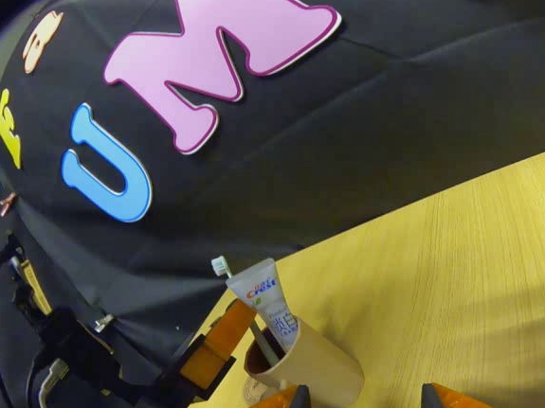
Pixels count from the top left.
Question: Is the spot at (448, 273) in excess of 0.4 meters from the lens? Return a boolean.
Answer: False

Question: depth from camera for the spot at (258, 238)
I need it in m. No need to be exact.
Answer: 0.69 meters

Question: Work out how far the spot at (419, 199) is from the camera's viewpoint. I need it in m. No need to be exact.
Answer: 0.49 meters

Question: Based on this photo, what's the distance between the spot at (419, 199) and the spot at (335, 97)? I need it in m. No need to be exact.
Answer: 0.25 meters

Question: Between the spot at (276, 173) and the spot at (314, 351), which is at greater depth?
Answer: The spot at (276, 173)

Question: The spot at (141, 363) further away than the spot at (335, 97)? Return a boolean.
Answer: True

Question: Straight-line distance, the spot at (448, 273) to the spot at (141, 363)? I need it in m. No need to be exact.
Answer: 1.16 meters

